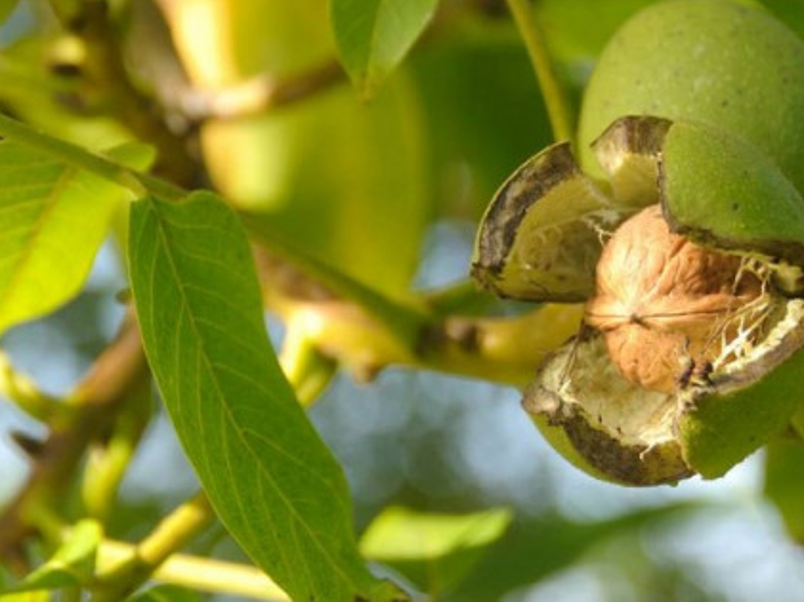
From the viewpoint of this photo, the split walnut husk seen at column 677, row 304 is 412 millimeters away.
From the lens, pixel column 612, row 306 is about 419 millimeters away.
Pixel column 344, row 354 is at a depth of 519 millimeters.
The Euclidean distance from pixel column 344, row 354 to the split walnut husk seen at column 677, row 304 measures 121 millimeters.
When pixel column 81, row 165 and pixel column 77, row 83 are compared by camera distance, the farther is pixel column 77, row 83.
